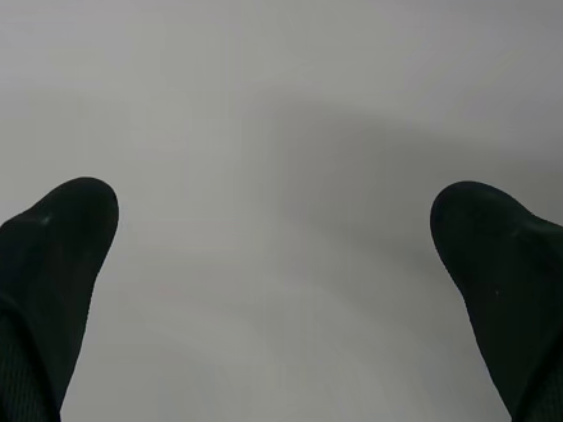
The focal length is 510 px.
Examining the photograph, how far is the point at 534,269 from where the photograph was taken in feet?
0.246

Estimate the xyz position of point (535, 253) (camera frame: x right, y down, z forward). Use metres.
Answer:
(0.036, 0.006, 0.076)

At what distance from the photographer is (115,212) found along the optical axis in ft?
0.340

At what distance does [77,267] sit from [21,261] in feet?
0.049

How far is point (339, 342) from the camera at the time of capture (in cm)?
13.2

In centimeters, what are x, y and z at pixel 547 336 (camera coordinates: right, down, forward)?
(3.6, 1.7, 7.2)

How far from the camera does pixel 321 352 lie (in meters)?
0.132

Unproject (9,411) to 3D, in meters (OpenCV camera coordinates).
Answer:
(-0.034, 0.025, 0.061)

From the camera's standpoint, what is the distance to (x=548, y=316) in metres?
0.072

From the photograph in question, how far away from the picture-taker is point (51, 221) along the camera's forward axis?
0.247ft

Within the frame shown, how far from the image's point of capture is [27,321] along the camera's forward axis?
6.2cm

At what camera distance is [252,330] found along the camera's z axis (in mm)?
137

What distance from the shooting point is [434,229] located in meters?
0.106
